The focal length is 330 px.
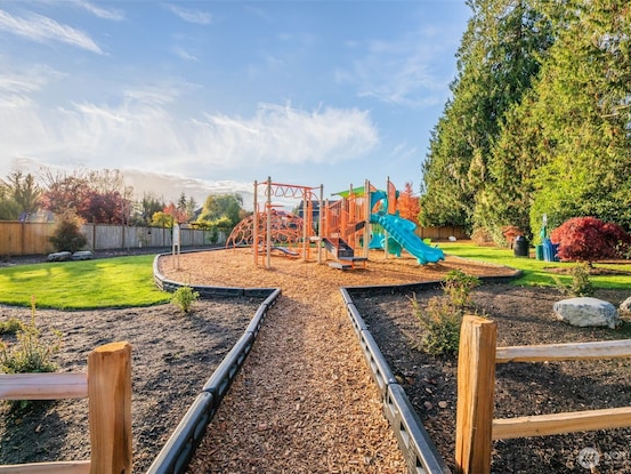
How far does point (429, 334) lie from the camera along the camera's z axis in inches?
152

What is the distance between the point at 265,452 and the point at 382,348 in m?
1.99

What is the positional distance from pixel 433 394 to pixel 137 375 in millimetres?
2859

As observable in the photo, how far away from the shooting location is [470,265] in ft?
36.4

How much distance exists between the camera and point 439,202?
92.7ft

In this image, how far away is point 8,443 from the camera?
90.3 inches

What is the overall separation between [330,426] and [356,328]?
2.11 meters

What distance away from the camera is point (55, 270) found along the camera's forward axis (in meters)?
11.2

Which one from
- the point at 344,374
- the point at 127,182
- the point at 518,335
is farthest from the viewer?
the point at 127,182

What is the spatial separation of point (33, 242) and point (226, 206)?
91.3ft

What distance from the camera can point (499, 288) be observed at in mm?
7483

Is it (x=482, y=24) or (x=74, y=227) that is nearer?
(x=74, y=227)

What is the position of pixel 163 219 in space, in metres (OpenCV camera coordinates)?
(-13.54, -1.51, 29.07)

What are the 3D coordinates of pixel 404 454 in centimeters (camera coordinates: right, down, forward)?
(61, 148, 222)

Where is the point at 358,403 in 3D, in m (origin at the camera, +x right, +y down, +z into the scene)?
(0.39, 1.51, 2.94)

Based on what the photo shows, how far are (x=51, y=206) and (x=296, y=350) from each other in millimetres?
29402

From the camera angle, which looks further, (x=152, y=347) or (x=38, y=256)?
(x=38, y=256)

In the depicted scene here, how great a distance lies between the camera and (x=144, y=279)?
9.42 m

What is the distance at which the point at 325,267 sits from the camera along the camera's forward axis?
10437mm

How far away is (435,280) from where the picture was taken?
7.93 m

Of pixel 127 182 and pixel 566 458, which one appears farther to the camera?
pixel 127 182

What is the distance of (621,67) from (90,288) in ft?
59.6

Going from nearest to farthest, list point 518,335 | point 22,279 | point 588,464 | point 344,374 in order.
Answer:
point 588,464 → point 344,374 → point 518,335 → point 22,279
